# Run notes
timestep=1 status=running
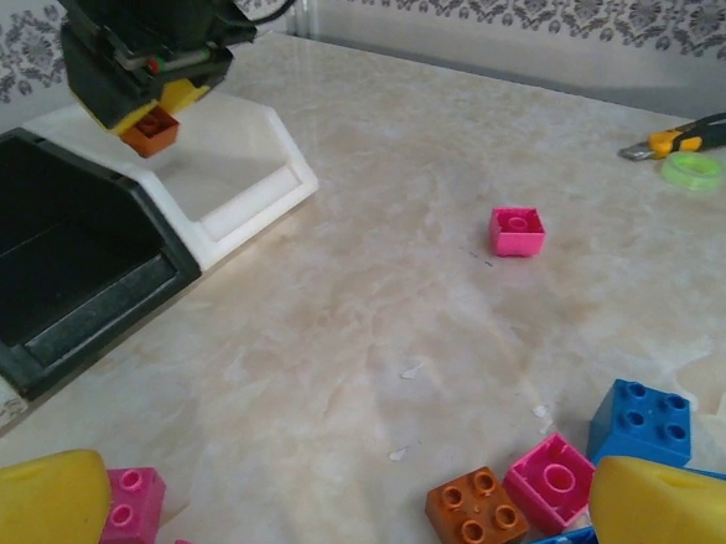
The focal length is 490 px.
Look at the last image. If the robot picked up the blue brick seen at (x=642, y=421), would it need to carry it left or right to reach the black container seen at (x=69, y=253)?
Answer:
left
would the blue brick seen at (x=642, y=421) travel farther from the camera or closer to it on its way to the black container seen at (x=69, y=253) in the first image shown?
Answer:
farther
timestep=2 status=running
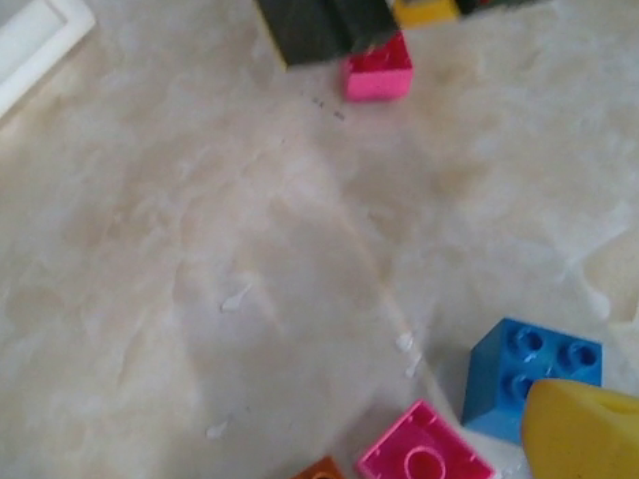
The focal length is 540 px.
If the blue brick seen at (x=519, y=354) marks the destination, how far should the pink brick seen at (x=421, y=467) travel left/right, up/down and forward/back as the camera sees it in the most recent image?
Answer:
right 3.1 cm; up 3.8 cm; back 0.3 cm
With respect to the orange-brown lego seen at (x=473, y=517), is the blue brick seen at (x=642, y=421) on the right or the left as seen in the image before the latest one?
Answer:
right
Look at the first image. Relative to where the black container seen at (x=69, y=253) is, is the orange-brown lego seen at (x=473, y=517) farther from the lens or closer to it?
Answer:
closer
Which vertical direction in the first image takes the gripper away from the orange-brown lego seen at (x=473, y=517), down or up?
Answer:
up
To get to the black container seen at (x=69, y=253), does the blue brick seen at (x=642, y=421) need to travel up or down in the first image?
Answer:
up
